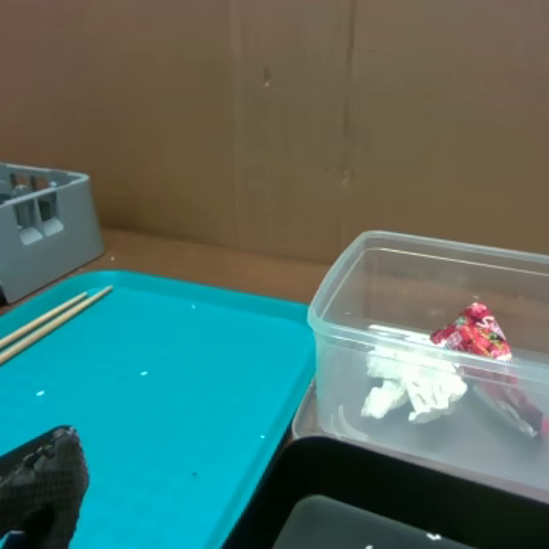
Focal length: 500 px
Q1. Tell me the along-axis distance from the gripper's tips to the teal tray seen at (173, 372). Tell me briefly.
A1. Approximately 27.3 centimeters.

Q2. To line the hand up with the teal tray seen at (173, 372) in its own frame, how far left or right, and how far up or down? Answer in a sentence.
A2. Shift 12.6 centimeters left and 18.0 centimeters down.

